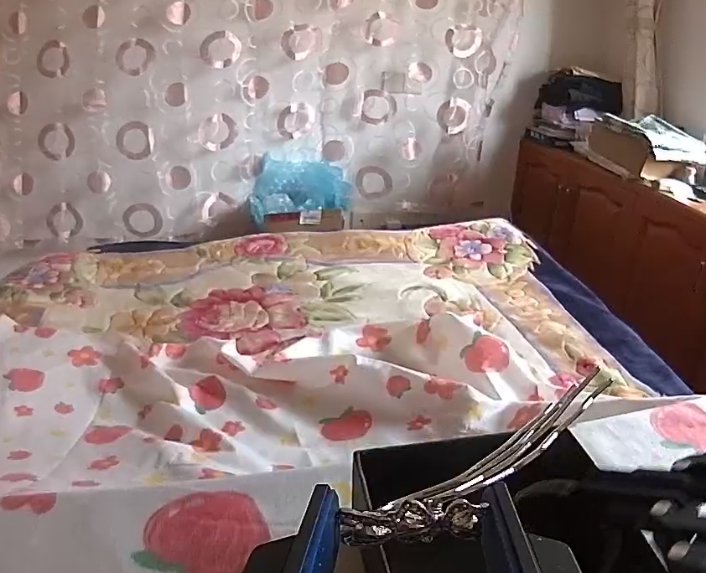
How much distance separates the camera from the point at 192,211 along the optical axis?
6.467ft

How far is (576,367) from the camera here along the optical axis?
92.2 centimetres

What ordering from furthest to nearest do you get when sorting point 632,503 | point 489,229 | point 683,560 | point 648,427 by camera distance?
point 489,229, point 648,427, point 632,503, point 683,560

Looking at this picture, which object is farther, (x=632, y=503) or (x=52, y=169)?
(x=52, y=169)

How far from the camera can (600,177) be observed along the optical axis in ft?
5.65

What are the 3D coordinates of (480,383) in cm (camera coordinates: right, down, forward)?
(18.9, 14.3, 74.3)

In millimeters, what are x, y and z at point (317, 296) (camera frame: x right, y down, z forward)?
(-78, 22, 1138)

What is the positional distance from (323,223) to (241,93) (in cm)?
60.2

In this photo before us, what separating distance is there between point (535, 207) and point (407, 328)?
1419mm

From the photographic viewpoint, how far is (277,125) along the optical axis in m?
1.94

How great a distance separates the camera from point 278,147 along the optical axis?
1.98 metres

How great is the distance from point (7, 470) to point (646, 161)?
183.4cm

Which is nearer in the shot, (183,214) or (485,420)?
(485,420)

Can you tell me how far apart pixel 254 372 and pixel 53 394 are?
355mm

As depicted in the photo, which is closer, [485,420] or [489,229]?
[485,420]

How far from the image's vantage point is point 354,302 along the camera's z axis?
111.2 centimetres

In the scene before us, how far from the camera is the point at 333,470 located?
0.32m

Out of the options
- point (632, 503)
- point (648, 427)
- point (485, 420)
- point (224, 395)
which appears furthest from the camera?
point (224, 395)

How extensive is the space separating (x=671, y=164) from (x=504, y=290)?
0.90 meters

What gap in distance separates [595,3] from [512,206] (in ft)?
3.58

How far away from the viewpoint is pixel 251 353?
0.89 meters

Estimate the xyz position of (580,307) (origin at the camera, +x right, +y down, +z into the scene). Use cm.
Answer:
(53.7, 3.8, 114.2)

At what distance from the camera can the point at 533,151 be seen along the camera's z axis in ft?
6.91
